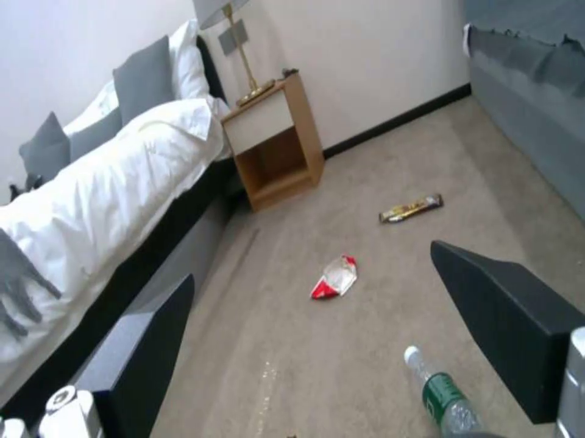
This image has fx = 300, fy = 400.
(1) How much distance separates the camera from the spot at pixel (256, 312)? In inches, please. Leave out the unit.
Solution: 39.1
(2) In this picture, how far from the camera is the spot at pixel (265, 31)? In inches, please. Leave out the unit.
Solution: 67.0
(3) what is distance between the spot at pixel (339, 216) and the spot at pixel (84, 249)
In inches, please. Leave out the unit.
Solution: 34.3
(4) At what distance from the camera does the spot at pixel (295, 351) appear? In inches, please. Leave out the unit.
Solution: 30.7
